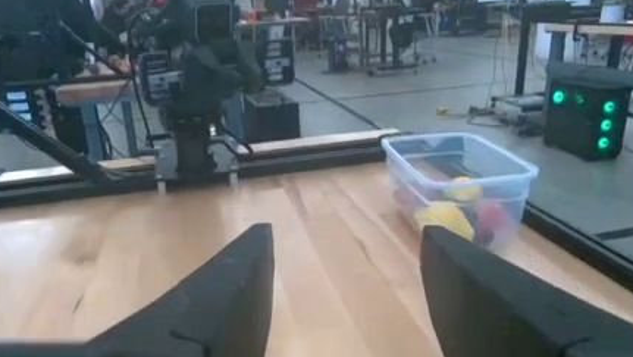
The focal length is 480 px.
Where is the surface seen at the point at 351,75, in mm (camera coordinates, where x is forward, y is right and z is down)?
(4483, 326, -965)

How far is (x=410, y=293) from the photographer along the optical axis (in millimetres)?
429

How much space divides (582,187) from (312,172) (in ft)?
7.854

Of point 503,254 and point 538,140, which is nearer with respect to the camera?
point 503,254

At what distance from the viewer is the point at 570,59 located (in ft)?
11.510

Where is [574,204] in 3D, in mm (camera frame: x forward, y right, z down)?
(2435, 1297, 133)

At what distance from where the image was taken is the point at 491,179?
46.7 centimetres

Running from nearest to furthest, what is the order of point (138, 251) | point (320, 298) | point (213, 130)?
point (320, 298), point (138, 251), point (213, 130)

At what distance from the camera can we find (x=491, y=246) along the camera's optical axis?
49.5 centimetres

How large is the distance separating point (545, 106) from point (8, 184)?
3341mm

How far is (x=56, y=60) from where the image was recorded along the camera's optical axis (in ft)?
5.991

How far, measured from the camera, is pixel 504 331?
74 millimetres

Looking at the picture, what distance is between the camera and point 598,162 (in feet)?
9.810

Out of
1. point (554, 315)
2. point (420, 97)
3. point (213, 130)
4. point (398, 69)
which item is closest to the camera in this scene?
point (554, 315)

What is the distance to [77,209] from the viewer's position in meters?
0.649

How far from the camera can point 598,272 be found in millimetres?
449

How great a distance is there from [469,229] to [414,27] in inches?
173.65

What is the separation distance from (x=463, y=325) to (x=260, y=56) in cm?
51.4

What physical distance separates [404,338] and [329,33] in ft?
14.478

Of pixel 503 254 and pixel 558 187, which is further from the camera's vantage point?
pixel 558 187

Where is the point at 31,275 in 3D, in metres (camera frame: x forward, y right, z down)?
(0.484, -0.299, 0.102)

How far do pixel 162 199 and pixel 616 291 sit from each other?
545mm
